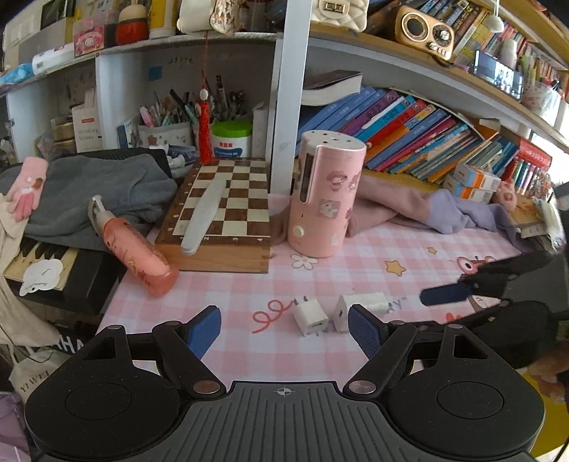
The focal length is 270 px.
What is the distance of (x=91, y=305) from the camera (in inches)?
10.27

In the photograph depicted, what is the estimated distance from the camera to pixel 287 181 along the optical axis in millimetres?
476

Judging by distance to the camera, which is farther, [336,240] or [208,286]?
[336,240]

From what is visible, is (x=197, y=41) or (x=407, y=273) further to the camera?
(x=197, y=41)

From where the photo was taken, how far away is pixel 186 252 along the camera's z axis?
0.277 m

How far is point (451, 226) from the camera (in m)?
0.466

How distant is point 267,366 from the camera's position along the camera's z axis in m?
0.241

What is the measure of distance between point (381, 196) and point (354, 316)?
1.167 feet

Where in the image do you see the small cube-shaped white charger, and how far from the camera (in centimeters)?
(310, 316), 26.6 centimeters

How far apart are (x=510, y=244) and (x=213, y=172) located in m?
0.697

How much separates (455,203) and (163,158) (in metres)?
0.610

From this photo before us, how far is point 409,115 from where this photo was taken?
18.70 inches

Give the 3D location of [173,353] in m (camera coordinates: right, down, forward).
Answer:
(-0.036, 0.034, 0.074)

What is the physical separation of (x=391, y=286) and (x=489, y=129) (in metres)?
0.532

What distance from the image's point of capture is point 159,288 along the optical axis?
27.2cm

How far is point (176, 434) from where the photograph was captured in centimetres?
4.2

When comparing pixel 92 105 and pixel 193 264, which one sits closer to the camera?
pixel 193 264

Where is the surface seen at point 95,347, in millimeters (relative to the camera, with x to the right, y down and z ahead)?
(-67, 36, 71)

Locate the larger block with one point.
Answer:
[370,301]
